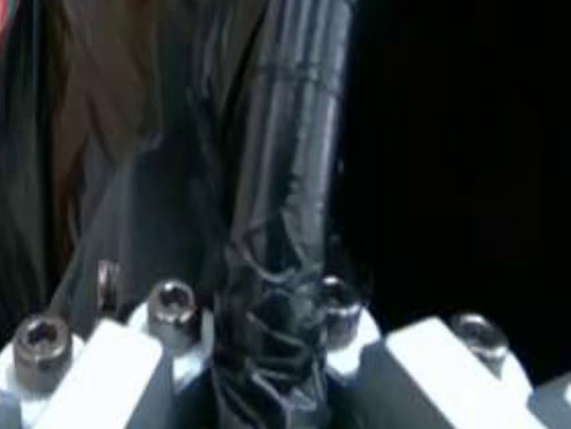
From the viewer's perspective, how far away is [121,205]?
0.116 metres

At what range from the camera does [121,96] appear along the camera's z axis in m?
0.126

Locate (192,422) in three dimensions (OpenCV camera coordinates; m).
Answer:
(-0.013, 0.021, 0.091)

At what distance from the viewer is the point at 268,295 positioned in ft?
0.276

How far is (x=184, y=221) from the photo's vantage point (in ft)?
0.363

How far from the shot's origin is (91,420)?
7.1 centimetres

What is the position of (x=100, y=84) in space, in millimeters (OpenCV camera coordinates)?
(-38, -20, 131)

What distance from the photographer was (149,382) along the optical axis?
7.9cm

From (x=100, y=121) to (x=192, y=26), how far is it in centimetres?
3.0

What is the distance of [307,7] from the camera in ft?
0.290

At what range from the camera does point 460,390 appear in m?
0.079

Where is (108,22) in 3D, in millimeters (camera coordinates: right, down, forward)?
(-36, -29, 129)

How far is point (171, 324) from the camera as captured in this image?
0.091 metres
